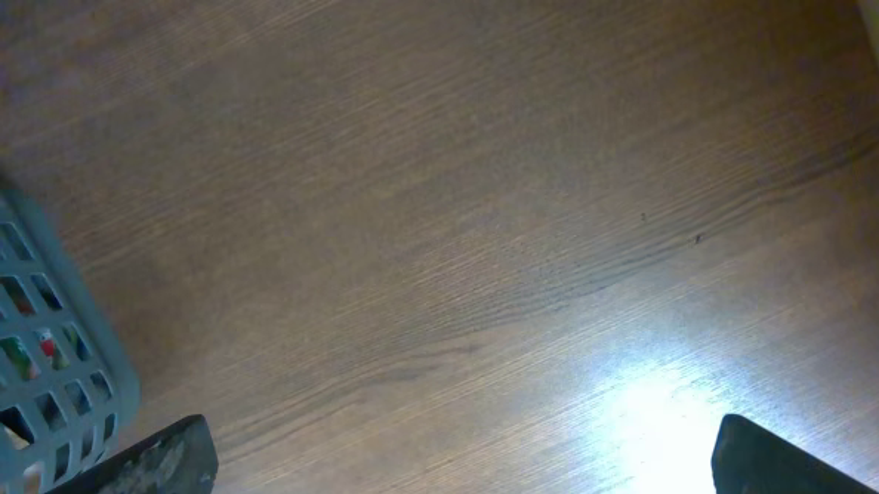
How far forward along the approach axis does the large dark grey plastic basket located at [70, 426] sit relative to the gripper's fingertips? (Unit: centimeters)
It's 13 centimeters.
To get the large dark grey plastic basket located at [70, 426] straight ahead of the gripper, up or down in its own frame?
The gripper should go down.
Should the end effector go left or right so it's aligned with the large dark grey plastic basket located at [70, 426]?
Left!
